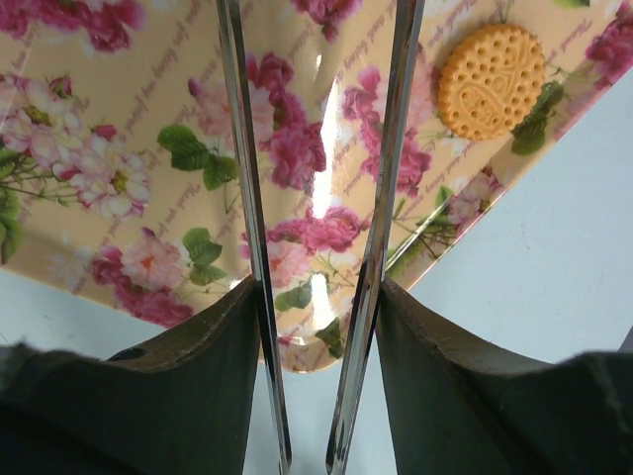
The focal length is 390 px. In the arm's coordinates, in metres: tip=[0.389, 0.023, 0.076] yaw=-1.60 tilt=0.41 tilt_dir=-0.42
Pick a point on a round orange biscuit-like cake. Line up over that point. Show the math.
Round orange biscuit-like cake: pixel (492, 79)
Going straight down, the gripper lands at: (301, 220)
Gap right in the image ≈ 0.083 m
Gap up in the image ≈ 0.067 m
Image right, in the arm's axes = (cos(yaw), sin(yaw)) = (cos(-1.60), sin(-1.60)) = (-0.029, -1.000)
Image up, in the arm's axes = (-sin(yaw), cos(yaw)) = (1.000, -0.029)
Move = gap right × image right + gap up × image up = 0.083 × (-0.029, -1.000) + 0.067 × (1.000, -0.029) = (0.065, -0.085) m
Target = tip + move = (0.389, 0.023) + (0.065, -0.085) = (0.454, -0.062) m
Distance to move = √(0.065² + (-0.085)²) = 0.107 m
Lined up before moving (within 0.02 m)? 0.107 ≥ 0.02, so no
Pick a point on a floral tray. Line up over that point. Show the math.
Floral tray: pixel (119, 148)
Going straight down, the gripper lands at: (301, 220)
Gap right in the image ≈ -0.077 m
Gap up in the image ≈ 0.043 m
Image right, in the arm's axes = (cos(yaw), sin(yaw)) = (cos(-1.60), sin(-1.60)) = (-0.029, -1.000)
Image up, in the arm's axes = (-sin(yaw), cos(yaw)) = (1.000, -0.029)
Move = gap right × image right + gap up × image up = -0.077 × (-0.029, -1.000) + 0.043 × (1.000, -0.029) = (0.045, 0.076) m
Target = tip + move = (0.389, 0.023) + (0.045, 0.076) = (0.434, 0.099) m
Distance to move = √(0.045² + 0.076²) = 0.088 m
Lined up before moving (within 0.02 m)? 0.088 ≥ 0.02, so no
